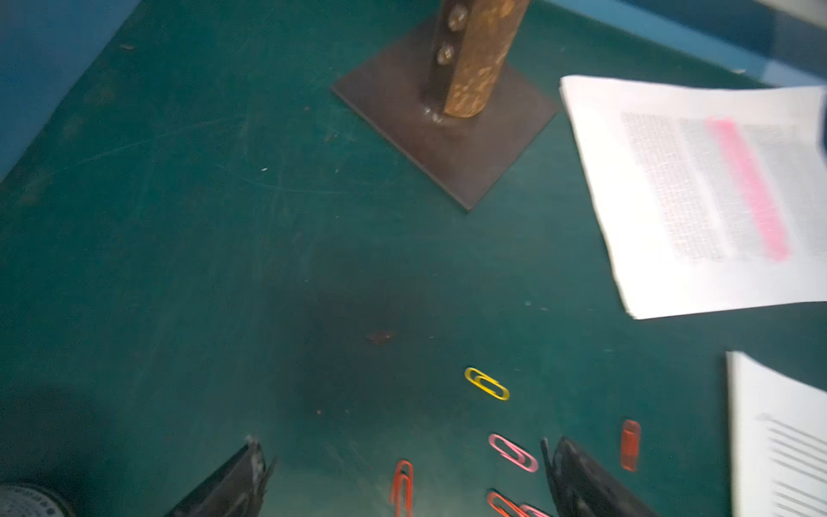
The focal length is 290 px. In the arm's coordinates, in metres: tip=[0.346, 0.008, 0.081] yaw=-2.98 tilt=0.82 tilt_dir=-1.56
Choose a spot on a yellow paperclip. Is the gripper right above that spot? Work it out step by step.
Yellow paperclip: pixel (475, 381)
Where the gripper would land: (388, 422)
Offset right in the picture ~ 0.053 m
Offset up in the picture ~ 0.021 m
Picture right, in the arm's axes = (cos(yaw), sin(yaw)) = (cos(-2.98), sin(-2.98)) = (-0.987, -0.161)
Picture up, in the arm's axes = (-sin(yaw), cos(yaw)) = (0.161, -0.987)
Move = offset right * picture right + offset up * picture up = 0.053 * (-0.987, -0.161) + 0.021 * (0.161, -0.987) = (-0.049, -0.029) m
Goal = tip + move = (0.346, 0.008) + (-0.049, -0.029) = (0.297, -0.021) m
Distance to move = sqrt((-0.049)**2 + (-0.029)**2) = 0.057 m
Lined up (within 0.02 m)? 0.057 >= 0.02, so no
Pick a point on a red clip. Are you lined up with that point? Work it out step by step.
Red clip: pixel (630, 437)
Where the gripper would land: (388, 422)
Offset right in the picture ~ 0.154 m
Offset up in the picture ~ -0.010 m
Picture right, in the arm's axes = (cos(yaw), sin(yaw)) = (cos(-2.98), sin(-2.98)) = (-0.987, -0.161)
Picture up, in the arm's axes = (-sin(yaw), cos(yaw)) = (0.161, -0.987)
Move = offset right * picture right + offset up * picture up = 0.154 * (-0.987, -0.161) + (-0.010) * (0.161, -0.987) = (-0.154, -0.015) m
Goal = tip + move = (0.346, 0.008) + (-0.154, -0.015) = (0.192, -0.007) m
Distance to move = sqrt((-0.154)**2 + (-0.015)**2) = 0.155 m
Lined up (within 0.02 m)? 0.155 >= 0.02, so no
